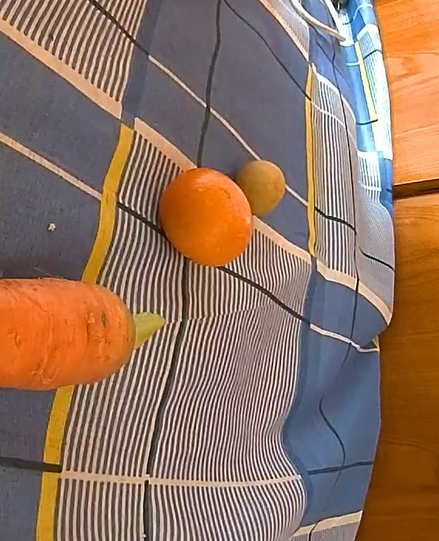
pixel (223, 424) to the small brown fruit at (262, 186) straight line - 11cm
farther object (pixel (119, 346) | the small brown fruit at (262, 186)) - The small brown fruit at (262, 186)
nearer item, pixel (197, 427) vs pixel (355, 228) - Pixel (197, 427)
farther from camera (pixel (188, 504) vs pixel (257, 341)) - Pixel (257, 341)
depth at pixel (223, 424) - 21cm
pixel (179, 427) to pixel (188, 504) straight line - 3cm
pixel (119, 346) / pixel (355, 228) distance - 25cm
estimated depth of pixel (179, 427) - 18cm
